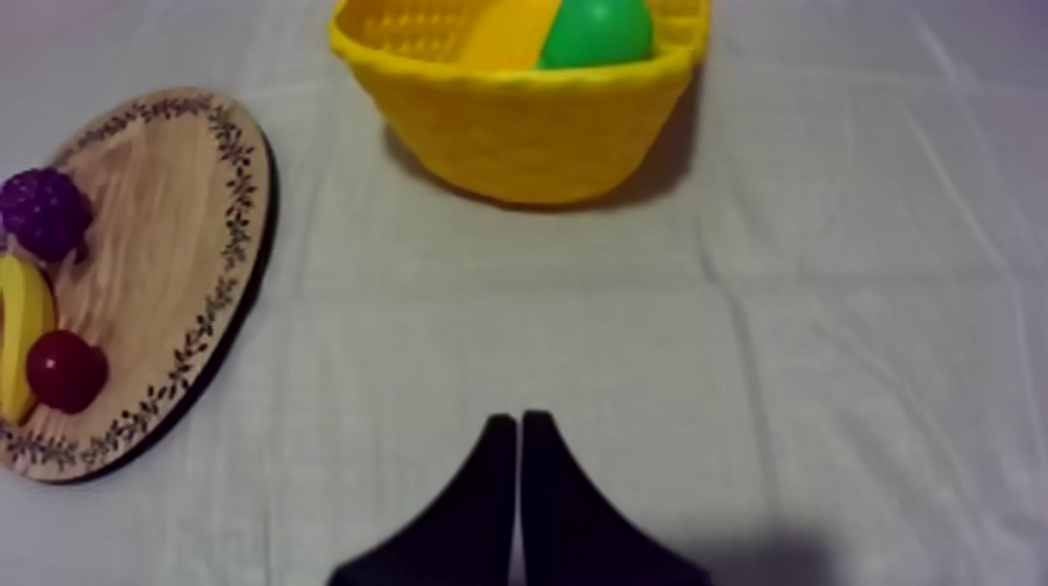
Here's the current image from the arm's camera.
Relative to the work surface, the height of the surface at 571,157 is 52 mm.
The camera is 279 mm above the work surface.
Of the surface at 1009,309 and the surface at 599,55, the surface at 1009,309 is lower.
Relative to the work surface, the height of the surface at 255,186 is 15 mm.
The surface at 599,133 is 70 mm above the work surface.
